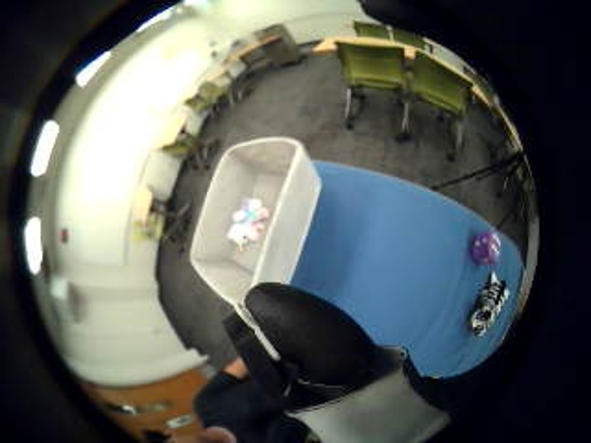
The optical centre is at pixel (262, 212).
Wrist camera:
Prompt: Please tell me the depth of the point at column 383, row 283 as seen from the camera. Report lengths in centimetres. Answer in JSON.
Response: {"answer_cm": 24.6}

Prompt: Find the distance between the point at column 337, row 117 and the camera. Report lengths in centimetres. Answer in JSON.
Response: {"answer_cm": 113.4}

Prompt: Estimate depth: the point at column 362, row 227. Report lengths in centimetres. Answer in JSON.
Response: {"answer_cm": 30.5}

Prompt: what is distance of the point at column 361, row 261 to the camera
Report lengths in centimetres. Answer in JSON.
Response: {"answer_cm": 28.8}

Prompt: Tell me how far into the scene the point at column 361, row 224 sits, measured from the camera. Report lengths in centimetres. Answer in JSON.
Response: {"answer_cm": 30.9}

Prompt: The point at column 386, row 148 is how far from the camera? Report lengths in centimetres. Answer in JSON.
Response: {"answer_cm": 85.7}

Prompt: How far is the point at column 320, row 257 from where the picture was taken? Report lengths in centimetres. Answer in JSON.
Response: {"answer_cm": 34.1}

